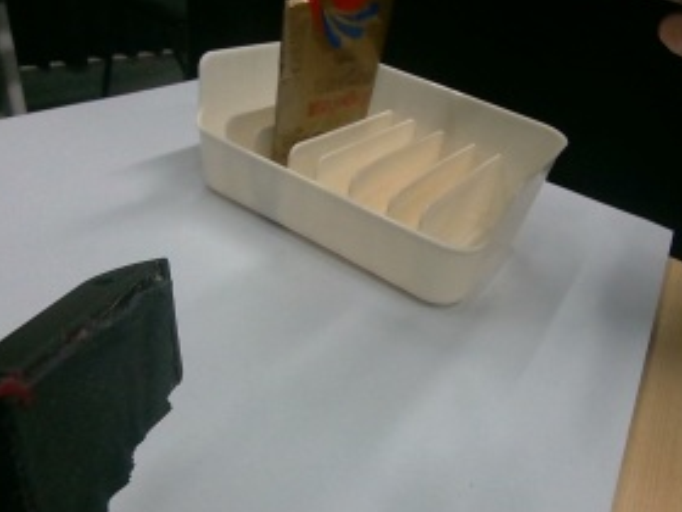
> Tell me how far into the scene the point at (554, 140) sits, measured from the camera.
Depth: 14.2 inches.
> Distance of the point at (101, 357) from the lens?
Maybe 2.8 inches.
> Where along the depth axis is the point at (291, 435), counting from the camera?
It's 9.4 inches away.
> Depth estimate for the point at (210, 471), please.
Approximately 8.7 inches.
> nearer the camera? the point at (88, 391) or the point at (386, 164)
The point at (88, 391) is nearer.
